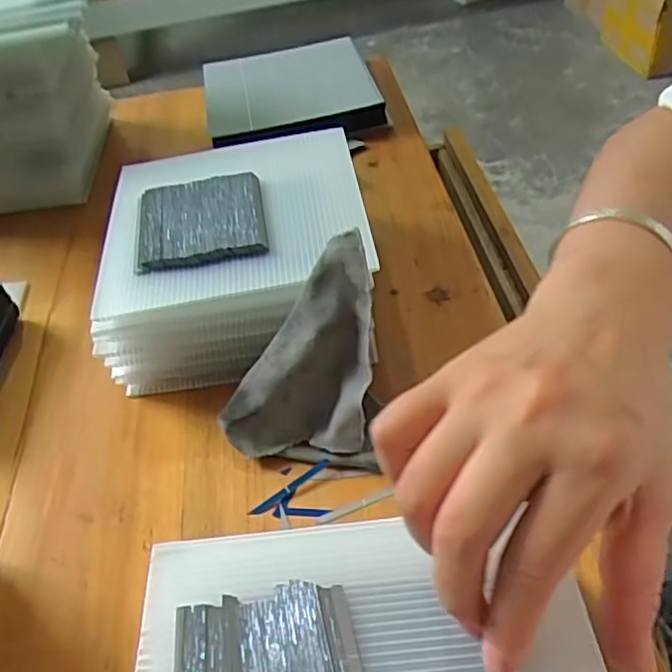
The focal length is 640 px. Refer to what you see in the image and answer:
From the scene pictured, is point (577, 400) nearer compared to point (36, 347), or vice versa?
point (577, 400)

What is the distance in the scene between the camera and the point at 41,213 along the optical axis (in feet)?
1.799

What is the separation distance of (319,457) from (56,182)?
0.354m

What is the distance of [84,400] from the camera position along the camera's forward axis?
16.03 inches

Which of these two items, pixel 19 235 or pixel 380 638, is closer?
pixel 380 638

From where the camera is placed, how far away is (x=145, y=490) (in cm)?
35.3

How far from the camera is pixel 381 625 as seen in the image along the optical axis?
9.23 inches

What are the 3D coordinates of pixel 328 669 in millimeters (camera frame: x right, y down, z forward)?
(-3, 115, 221)

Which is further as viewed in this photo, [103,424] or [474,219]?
[474,219]

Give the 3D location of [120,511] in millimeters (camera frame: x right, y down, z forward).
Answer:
(-116, 94, 346)

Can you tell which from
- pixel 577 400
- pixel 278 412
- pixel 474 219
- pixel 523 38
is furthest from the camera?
pixel 523 38

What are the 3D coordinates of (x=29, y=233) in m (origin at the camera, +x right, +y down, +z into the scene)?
(-0.253, -0.085, 0.531)

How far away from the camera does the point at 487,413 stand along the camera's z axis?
20.7 centimetres

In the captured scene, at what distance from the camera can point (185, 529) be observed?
1.099 feet

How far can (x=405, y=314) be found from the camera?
0.424 metres

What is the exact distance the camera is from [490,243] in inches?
22.72

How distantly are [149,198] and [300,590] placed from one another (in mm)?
277

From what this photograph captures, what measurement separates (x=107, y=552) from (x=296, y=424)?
11.7 centimetres

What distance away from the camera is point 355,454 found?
343 mm

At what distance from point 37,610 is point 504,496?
0.803 ft

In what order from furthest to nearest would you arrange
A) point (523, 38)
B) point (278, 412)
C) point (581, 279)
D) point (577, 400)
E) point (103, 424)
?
point (523, 38)
point (103, 424)
point (278, 412)
point (581, 279)
point (577, 400)

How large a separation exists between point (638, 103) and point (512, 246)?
1.519 meters

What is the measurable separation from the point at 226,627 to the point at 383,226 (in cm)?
32.2
